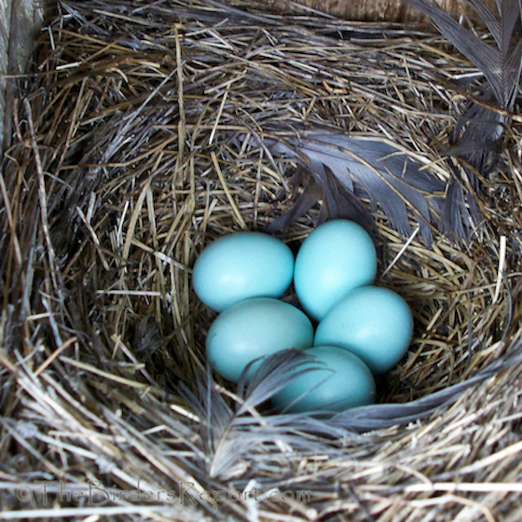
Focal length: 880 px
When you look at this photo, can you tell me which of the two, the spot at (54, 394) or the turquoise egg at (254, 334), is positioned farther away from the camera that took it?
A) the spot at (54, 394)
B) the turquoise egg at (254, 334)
B
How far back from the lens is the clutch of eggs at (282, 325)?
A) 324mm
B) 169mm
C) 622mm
B
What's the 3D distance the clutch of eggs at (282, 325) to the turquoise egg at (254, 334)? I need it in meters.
0.006m
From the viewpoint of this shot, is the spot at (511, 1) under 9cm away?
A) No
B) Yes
A
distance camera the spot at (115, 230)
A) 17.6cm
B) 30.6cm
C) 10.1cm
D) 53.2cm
A
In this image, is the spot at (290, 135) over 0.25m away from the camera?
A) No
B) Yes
A
